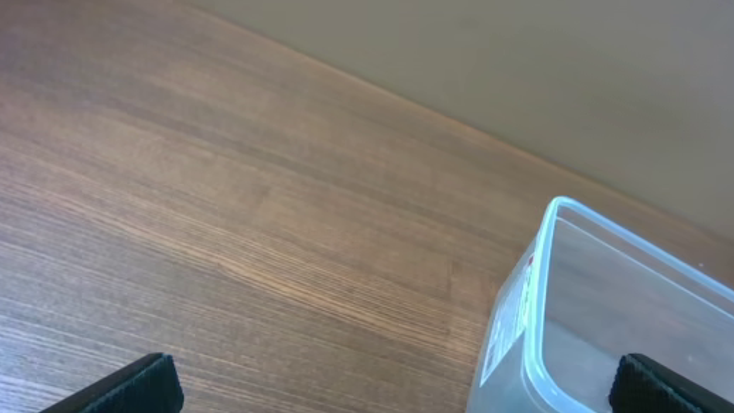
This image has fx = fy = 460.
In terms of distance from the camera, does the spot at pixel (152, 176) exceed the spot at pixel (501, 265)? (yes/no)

no

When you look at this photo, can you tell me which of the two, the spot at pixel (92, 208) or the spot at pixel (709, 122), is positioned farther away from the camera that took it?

spot at pixel (709, 122)

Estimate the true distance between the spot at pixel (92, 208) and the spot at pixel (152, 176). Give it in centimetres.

5.0

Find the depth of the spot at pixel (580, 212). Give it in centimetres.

31.6

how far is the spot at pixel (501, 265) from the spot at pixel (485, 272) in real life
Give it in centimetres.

2.4

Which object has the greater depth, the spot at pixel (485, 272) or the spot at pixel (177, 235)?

spot at pixel (485, 272)

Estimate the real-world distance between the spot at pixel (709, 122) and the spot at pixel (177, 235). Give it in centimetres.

63.3

